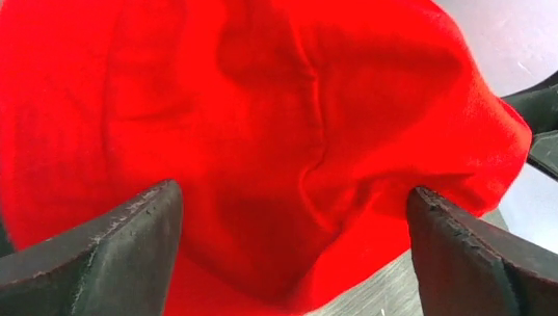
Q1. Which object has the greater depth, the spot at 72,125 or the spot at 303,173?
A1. The spot at 72,125.

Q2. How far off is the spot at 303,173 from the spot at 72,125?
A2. Approx. 89 millimetres.

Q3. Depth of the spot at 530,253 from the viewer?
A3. Approx. 86 millimetres.

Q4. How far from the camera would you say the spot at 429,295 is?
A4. Approx. 124 millimetres.

